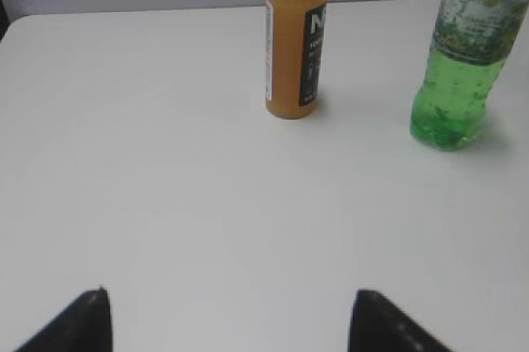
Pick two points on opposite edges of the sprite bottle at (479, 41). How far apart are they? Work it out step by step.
Real size ≈ 5.5 cm
Endpoints: (435, 25), (508, 53)
Size in the image = sqrt((508 - 435)^2 + (53 - 25)^2) = 78 px
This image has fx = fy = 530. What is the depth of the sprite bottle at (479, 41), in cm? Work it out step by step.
Distance = focal length * real size / size in the image = 530 * 5.5 / 78 = 37.4 cm
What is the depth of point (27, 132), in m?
0.488
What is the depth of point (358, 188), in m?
0.438
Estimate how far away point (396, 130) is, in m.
0.487
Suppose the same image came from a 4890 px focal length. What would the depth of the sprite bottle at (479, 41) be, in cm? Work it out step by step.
Distance = focal length * real size / size in the image = 4890 * 5.5 / 78 = 344.8 cm
